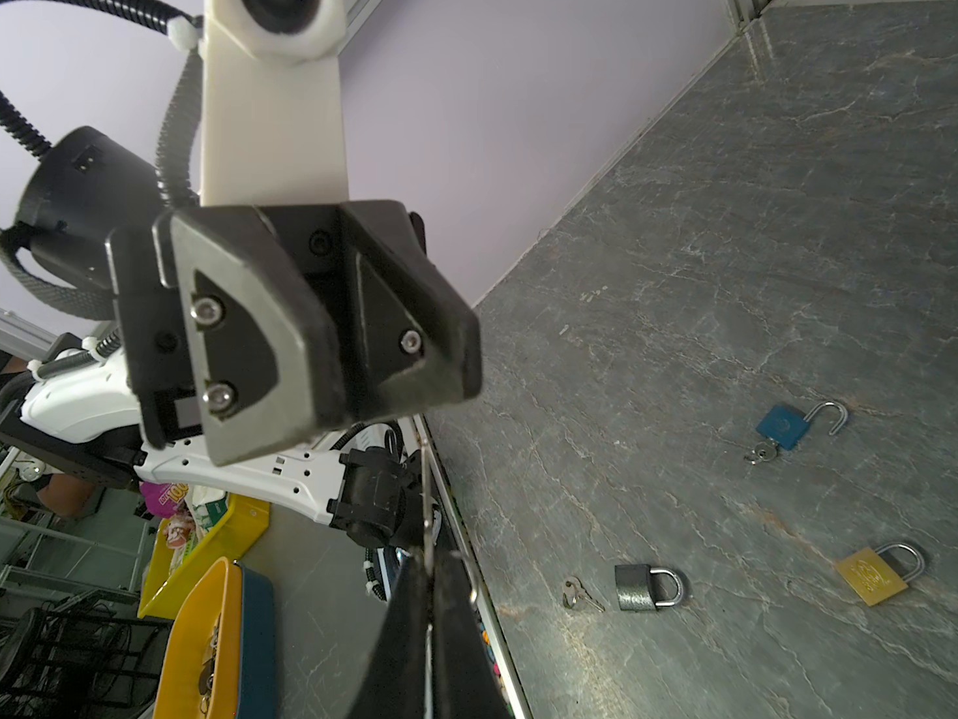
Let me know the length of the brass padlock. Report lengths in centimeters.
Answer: Looks like 4.6 cm.
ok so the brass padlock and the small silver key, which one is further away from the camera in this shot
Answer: It's the small silver key.
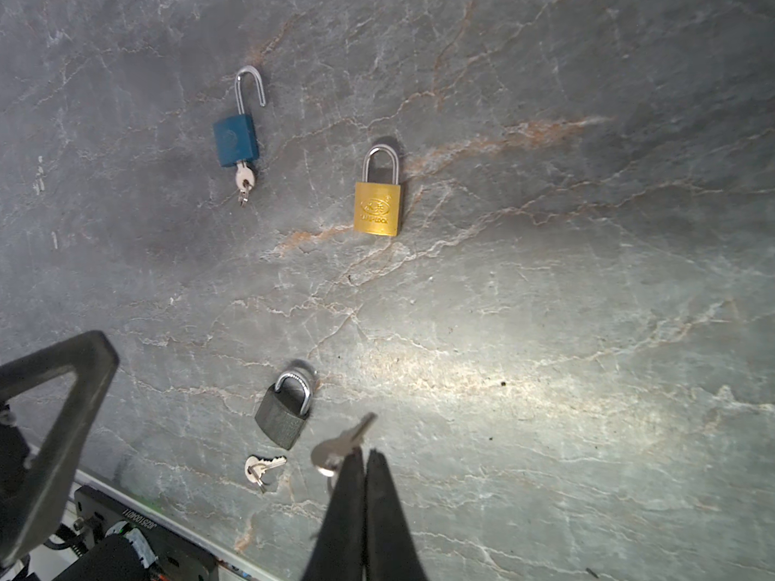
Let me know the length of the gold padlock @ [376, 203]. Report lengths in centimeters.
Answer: Looks like 4.4 cm.
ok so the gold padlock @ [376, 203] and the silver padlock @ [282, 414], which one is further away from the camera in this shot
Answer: It's the silver padlock.
